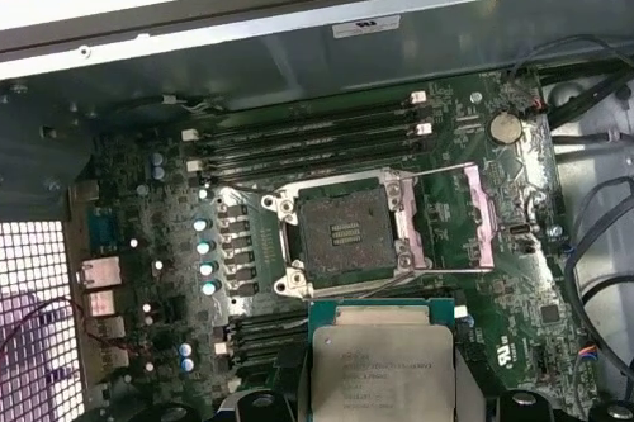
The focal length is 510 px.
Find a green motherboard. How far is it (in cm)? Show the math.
Pixel: (417, 189)
Edge pixels: (115, 300), (566, 238)
Span in the image = √((566 − 115)² + (300 − 238)²) = 455 px
Actual span ≈ 28.6 cm
Distance = focal length × actual span / span in the image = 510 × 28.6 / 455 = 32.1 cm
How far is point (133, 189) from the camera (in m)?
0.332
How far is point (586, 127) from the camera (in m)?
0.347
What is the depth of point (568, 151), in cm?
34.4
